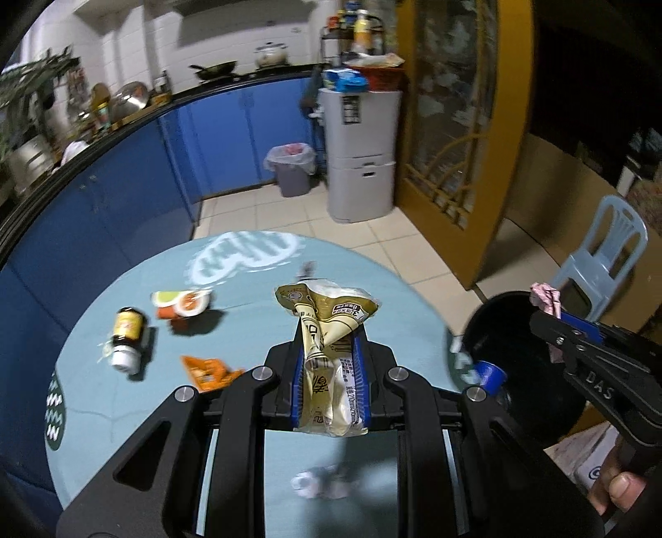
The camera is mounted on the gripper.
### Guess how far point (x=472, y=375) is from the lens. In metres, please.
That's 0.196 meters.

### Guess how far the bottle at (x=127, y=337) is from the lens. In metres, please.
That's 0.192 meters.

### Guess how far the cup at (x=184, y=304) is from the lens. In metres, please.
That's 0.226 meters.

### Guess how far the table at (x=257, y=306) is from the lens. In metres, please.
That's 0.266 meters.

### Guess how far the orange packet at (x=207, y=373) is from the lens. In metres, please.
That's 0.198 meters.

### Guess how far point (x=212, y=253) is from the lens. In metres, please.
That's 0.332 meters.

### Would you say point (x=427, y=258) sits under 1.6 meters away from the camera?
Yes

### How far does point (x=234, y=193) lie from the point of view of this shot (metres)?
Roughly 1.699 meters.

